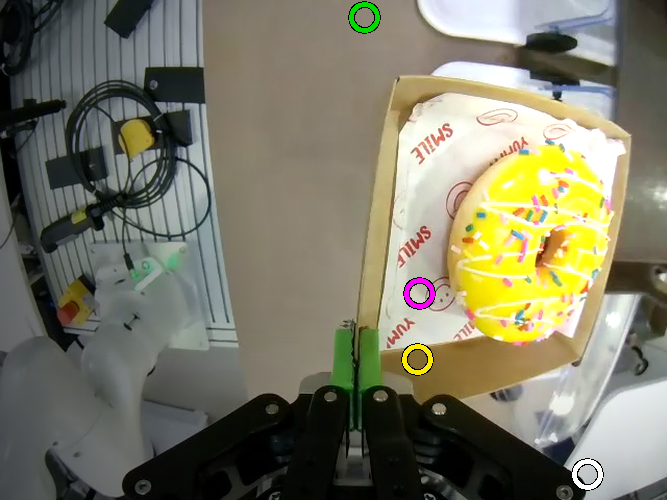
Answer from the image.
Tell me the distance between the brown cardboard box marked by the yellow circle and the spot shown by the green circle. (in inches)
14.6 inches

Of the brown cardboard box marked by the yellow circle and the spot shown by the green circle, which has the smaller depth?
the brown cardboard box marked by the yellow circle

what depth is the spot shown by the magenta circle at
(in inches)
7.0 inches

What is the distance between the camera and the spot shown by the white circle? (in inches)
29.7 inches

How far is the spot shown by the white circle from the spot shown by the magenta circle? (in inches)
41.3 inches

